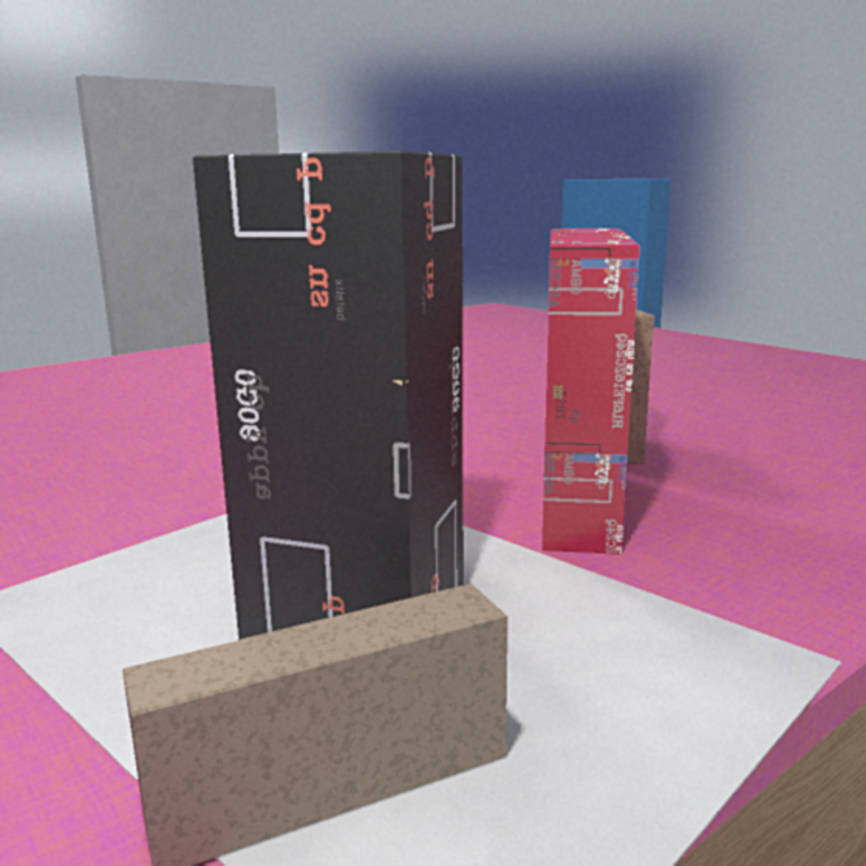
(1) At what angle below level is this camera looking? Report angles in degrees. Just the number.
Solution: 17
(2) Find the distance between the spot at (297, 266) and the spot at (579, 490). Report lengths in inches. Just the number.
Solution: 9.0
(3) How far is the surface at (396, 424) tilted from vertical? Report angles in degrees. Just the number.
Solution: 0
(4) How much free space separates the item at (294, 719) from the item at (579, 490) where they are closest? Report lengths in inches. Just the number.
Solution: 6.5
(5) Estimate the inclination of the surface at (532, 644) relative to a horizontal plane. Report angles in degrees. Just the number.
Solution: 0
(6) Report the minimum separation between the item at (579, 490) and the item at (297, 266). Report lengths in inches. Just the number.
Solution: 3.0
